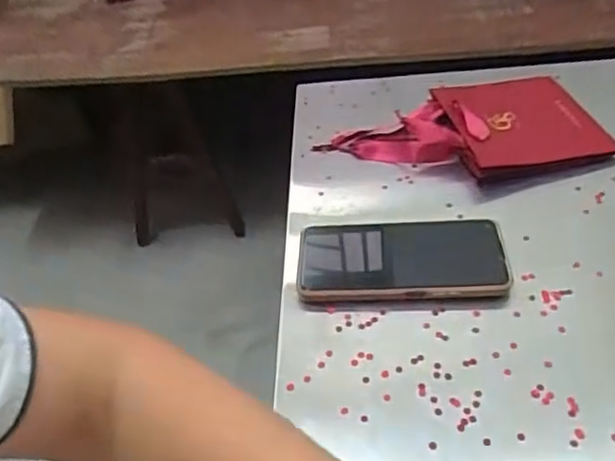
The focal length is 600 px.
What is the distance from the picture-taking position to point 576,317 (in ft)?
1.435

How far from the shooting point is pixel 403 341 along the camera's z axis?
43.3cm

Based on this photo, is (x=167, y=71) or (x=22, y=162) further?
(x=22, y=162)

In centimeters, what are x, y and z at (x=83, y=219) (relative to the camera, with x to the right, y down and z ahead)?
(-66.0, -3.2, 176.6)

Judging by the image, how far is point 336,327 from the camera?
1.486ft

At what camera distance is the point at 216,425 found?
0.297 metres

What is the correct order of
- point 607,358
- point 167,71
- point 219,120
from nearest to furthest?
point 607,358, point 167,71, point 219,120

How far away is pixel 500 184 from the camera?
0.548 m

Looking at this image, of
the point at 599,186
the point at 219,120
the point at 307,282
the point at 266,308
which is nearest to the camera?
the point at 307,282

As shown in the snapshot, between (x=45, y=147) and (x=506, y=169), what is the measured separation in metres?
1.588

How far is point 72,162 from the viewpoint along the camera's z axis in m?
1.768

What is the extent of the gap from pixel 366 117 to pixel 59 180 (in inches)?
54.11

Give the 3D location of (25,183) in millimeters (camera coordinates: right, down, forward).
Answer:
(-850, -143, 1806)

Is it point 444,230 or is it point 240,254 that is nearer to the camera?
point 444,230

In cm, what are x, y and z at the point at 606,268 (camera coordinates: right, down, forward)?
(23.4, 3.0, 46.6)

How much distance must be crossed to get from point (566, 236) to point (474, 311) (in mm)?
110

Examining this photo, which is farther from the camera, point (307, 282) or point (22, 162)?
point (22, 162)

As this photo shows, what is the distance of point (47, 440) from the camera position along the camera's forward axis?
0.928 ft

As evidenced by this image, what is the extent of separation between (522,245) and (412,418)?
0.181 metres

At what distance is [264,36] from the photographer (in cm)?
134.7

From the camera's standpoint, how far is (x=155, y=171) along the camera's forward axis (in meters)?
1.667

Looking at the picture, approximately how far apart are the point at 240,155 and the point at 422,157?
101.9cm

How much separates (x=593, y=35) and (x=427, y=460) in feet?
4.035
